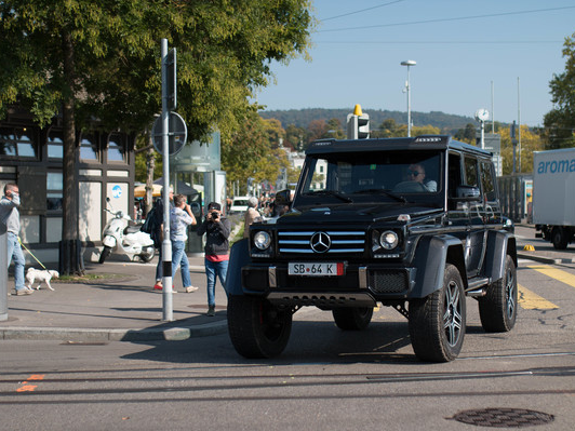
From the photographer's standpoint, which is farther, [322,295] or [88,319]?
[88,319]

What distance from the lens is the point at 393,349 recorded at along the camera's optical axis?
923 centimetres

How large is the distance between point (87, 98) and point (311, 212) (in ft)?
37.1

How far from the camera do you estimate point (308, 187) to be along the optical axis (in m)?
9.48

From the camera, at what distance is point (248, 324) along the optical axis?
326 inches

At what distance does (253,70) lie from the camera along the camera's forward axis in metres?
19.5

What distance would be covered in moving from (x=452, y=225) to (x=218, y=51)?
958cm

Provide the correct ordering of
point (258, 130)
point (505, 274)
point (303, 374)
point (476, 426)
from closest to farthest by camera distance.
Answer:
point (476, 426) < point (303, 374) < point (505, 274) < point (258, 130)

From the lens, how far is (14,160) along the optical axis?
2060cm

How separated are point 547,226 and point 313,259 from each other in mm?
22865

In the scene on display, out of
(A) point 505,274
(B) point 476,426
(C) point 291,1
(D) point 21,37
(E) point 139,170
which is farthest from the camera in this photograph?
(E) point 139,170

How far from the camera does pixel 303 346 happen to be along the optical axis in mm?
9710

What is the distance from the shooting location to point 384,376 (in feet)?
24.6

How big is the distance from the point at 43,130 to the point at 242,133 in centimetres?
2572

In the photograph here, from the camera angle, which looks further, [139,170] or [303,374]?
[139,170]

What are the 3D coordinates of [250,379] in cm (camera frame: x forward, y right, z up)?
(751, -33, -146)

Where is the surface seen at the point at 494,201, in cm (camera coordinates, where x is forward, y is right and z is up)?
(1093, 269, 18)

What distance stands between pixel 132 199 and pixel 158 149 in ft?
42.7

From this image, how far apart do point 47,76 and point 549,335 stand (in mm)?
10715

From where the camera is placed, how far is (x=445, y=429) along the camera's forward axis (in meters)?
5.59

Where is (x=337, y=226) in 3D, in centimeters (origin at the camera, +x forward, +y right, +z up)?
(788, 47, -10)

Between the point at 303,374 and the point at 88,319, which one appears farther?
the point at 88,319

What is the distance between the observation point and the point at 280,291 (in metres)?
7.97
